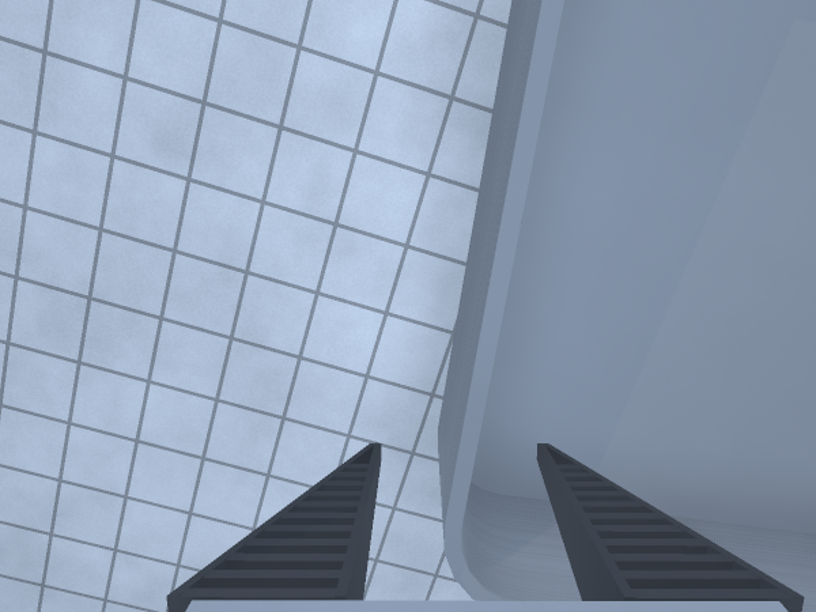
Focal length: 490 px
The photo places the bin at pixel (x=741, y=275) at a depth of 20.4 centimeters.
In the end effector's own frame, reaching the spot at pixel (x=446, y=332) takes a move of 0.1 centimeters to the left, 1.6 centimeters up and 6.8 centimeters forward.
With respect to the gripper tips, the lateral displacement of the bin is 12.1 centimeters to the right.
The separation between the fingertips and the spot at pixel (x=333, y=403) measures 8.7 centimeters.
From the hand's current position, the spot at pixel (x=347, y=91) is to the left.
Ignoring sideways offset, the spot at pixel (x=347, y=91) is ahead of the fingertips along the gripper's axis by 6.5 centimeters.
